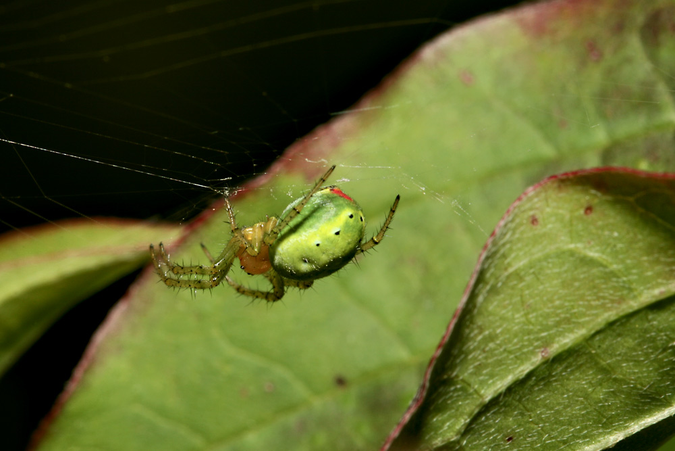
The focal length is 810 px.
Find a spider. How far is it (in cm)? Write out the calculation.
Position in the image: (283, 245)
Opposite edges: (164, 281), (395, 210)
Span in the image = √((395 - 164)² + (281 - 210)²) = 242 px
Real span ≈ 1.2 cm
Distance from the camera = focal length · real span / span in the image = 810 · 1.2 / 242 = 4.0 cm
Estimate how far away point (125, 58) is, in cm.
5.0
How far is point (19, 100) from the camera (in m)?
0.050
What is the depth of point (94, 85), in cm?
5.1
